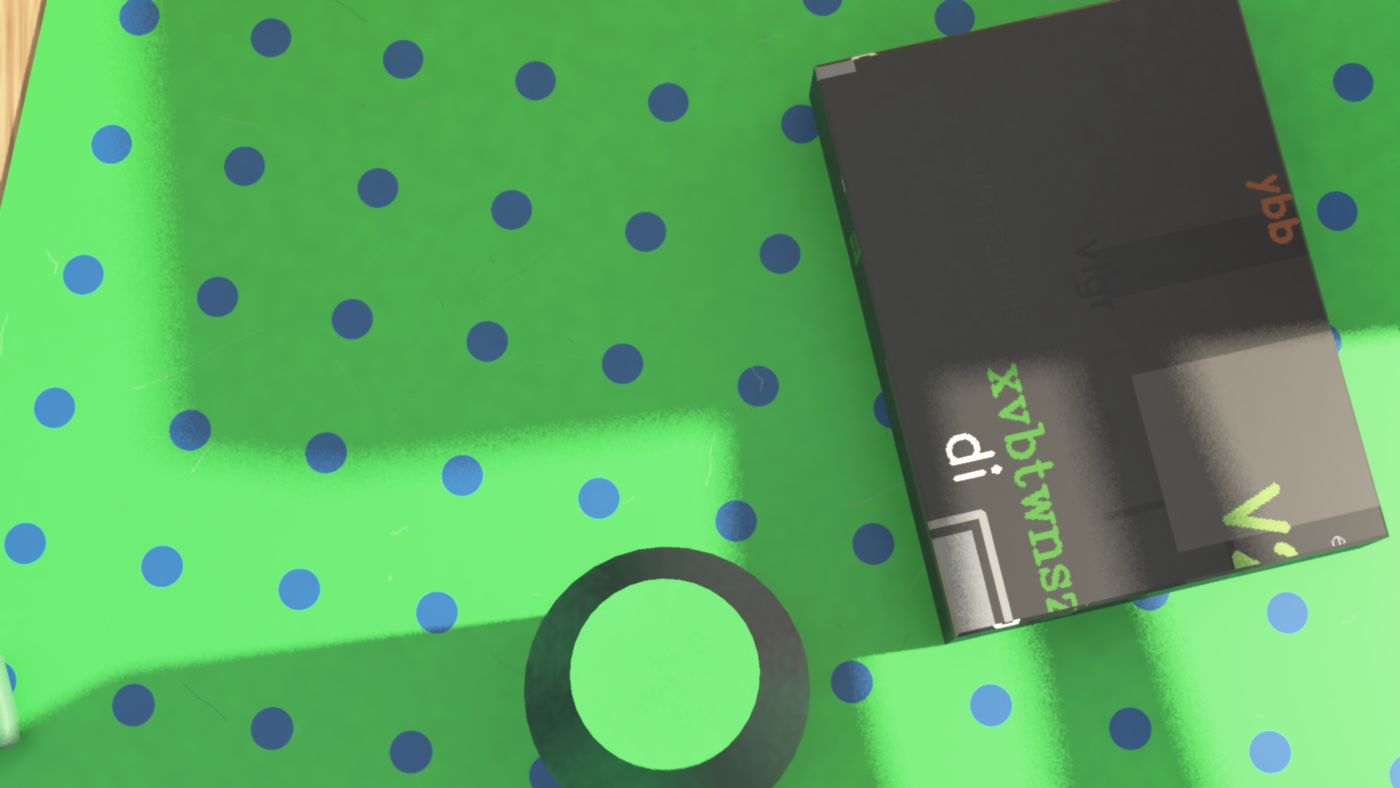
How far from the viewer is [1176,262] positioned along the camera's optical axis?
1.734 feet

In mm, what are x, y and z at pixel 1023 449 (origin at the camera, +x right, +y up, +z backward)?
(70, -12, -521)

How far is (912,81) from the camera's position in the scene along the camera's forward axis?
535mm

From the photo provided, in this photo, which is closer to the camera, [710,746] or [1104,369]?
[710,746]

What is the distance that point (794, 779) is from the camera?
20.98 inches

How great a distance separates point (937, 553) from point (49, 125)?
8.99 inches

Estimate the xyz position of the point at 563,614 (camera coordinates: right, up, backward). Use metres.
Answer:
(-0.024, -0.039, -0.421)

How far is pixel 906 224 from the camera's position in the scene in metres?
0.530

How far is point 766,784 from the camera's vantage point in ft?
1.383

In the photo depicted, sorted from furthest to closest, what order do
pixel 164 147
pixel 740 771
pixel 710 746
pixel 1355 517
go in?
1. pixel 164 147
2. pixel 1355 517
3. pixel 740 771
4. pixel 710 746

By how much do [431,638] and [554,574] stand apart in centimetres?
3.1

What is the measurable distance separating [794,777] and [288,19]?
21.2 cm

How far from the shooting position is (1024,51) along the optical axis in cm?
53.7

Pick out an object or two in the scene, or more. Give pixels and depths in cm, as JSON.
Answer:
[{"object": "box", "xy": [1092, 311], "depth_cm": 52.7}]

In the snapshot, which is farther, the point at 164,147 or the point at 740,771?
the point at 164,147

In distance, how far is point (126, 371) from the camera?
54.8cm

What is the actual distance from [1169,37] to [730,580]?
7.51 inches

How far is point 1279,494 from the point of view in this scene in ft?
1.706
